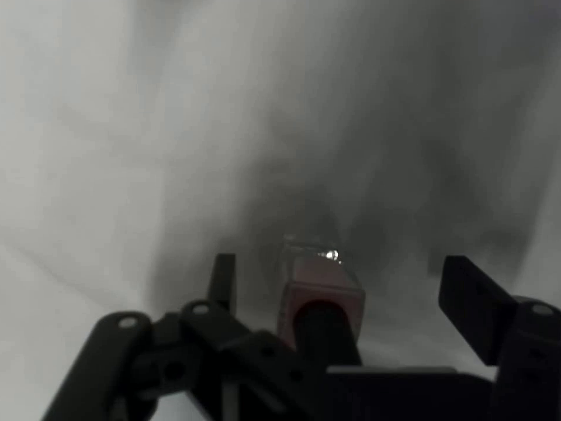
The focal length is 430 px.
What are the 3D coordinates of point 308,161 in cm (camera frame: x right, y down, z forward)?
(1.1, -1.9, 16.9)

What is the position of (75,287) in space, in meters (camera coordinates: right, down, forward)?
(-0.086, 0.032, 0.175)

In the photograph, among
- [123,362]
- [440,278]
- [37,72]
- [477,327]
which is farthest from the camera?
[440,278]

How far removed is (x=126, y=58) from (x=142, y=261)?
0.261ft

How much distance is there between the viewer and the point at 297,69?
16.3 centimetres

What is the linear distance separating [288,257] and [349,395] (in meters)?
0.079

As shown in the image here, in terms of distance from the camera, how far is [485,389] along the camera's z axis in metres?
0.092

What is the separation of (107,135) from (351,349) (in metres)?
0.120

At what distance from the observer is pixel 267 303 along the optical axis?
178 mm

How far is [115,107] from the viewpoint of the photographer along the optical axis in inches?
6.40

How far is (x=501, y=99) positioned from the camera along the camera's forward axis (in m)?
0.167

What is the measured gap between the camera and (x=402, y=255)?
177 millimetres

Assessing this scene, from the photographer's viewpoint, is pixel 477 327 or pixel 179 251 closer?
pixel 477 327

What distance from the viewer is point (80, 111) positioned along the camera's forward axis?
0.162m

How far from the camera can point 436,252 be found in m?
0.177

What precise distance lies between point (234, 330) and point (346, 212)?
0.082 m

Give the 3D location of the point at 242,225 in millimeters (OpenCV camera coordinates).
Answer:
(-16, 6, 172)

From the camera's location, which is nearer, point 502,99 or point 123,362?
point 123,362

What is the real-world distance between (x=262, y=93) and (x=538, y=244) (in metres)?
0.126

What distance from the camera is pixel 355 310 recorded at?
0.128 m

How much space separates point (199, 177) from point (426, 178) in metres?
0.089

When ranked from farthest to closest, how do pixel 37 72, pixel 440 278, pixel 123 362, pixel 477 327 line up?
pixel 440 278, pixel 37 72, pixel 477 327, pixel 123 362

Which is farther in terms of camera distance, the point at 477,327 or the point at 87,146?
the point at 87,146
